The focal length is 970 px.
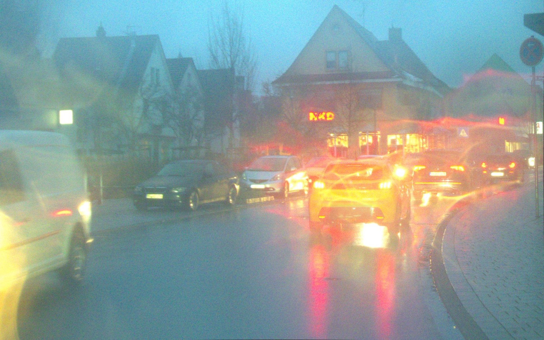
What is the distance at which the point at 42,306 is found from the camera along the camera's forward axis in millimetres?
9796

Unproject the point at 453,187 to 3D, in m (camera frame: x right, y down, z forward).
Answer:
(5.68, 0.63, 30.04)

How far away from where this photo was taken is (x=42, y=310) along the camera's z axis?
31.6ft

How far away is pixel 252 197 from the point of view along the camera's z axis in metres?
31.2

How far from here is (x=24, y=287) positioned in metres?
9.48

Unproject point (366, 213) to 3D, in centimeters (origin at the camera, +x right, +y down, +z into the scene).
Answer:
(174, 84, 1756)

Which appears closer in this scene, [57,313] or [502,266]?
[57,313]

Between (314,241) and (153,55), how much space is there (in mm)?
57282

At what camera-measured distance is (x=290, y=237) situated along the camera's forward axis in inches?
697

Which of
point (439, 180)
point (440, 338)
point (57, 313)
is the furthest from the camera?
point (439, 180)

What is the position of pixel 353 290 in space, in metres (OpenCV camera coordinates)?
(1.50, 2.21, 17.47)

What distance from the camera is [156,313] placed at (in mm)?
9404

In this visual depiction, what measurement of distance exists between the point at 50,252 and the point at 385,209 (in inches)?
335

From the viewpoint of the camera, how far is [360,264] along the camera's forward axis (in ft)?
57.4

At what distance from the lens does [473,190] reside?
29936mm

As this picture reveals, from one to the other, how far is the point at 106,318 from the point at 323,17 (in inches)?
2687

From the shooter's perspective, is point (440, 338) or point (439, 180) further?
point (439, 180)

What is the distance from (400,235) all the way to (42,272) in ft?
29.2

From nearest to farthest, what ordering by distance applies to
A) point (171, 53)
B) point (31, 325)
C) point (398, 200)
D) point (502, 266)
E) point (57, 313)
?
point (31, 325) < point (57, 313) < point (502, 266) < point (398, 200) < point (171, 53)

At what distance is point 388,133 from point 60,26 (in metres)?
57.3

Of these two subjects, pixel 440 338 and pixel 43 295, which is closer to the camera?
pixel 440 338

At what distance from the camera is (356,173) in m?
17.7

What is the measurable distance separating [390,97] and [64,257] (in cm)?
6540
